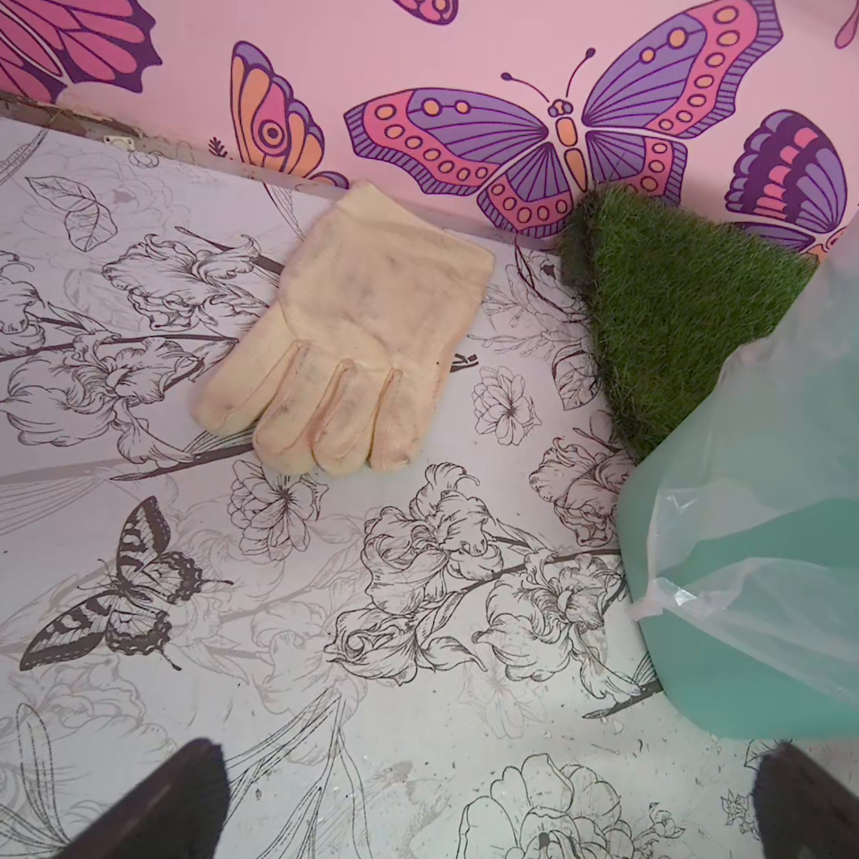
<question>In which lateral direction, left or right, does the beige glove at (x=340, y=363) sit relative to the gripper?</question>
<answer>Left.</answer>
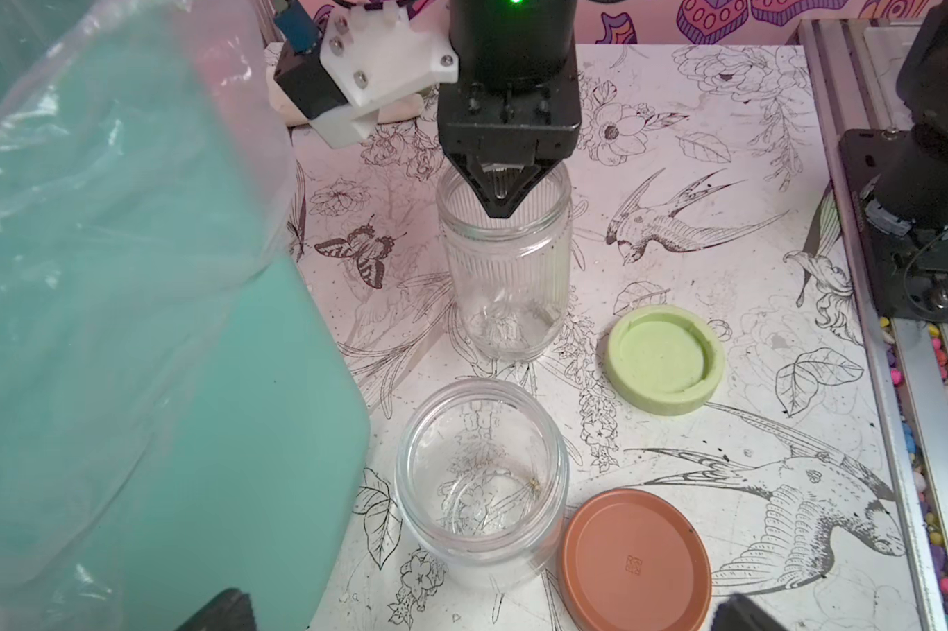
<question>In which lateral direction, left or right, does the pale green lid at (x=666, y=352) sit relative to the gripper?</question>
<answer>Right.</answer>
